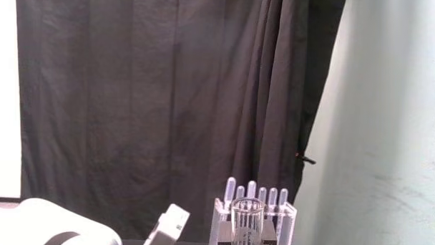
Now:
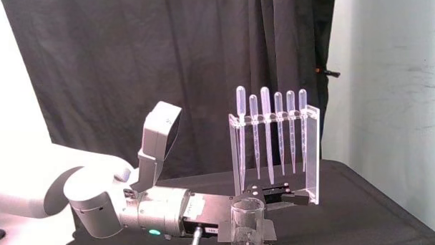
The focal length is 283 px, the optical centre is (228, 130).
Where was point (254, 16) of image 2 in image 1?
[250, 97]
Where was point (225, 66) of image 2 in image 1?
[213, 132]
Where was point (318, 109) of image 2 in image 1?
[295, 210]
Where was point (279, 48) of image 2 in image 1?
[267, 134]
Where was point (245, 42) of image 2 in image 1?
[236, 117]
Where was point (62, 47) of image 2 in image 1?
[62, 79]
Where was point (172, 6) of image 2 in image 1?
[178, 68]
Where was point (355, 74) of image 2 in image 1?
[328, 165]
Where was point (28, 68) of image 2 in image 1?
[21, 91]
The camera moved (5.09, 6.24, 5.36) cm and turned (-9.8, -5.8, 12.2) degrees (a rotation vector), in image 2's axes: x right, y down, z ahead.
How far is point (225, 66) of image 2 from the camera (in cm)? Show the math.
Match in image 1: (213, 132)
Lens distortion: small
Corrected for the turn = (213, 132) rotated by (9.8, 5.8, -12.2) degrees = (237, 84)
Disparity in y = 84 − 66 = 18 px
Pixels from centre = 84 − 130 = -46 px
Depth = (focal length × move down − pixels from centre × move ahead) / disparity = (283 × 6.24 − (-46) × 5.36) / 18 = (1765.92 − (-246.56)) / 18 = 2012.48 / 18 = 111.8 cm
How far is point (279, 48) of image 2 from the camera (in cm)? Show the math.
Match in image 1: (267, 134)
Lens distortion: small
Corrected for the turn = (267, 134) rotated by (9.8, 5.8, -12.2) degrees = (292, 73)
Disparity in y = 73 − 48 = 25 px
Pixels from centre = 73 − 130 = -57 px
Depth = (focal length × move down − pixels from centre × move ahead) / disparity = (283 × 6.24 − (-57) × 5.36) / 25 = (1765.92 − (-305.52)) / 25 = 2071.44 / 25 = 82.9 cm
